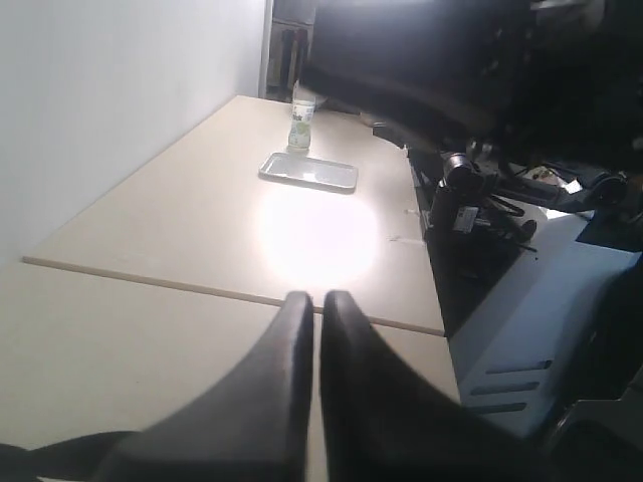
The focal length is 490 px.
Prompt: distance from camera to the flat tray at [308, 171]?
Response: Around 83.4 cm.

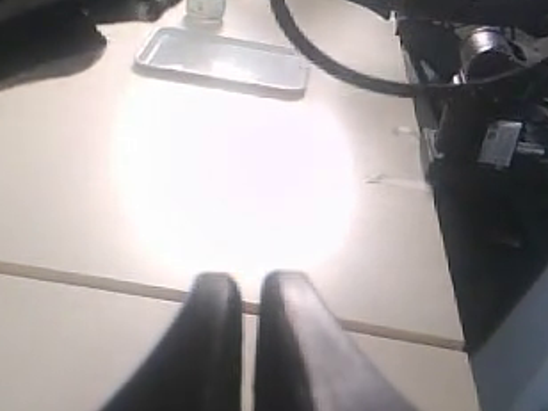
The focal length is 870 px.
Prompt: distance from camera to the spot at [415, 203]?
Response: Around 67.3 cm.

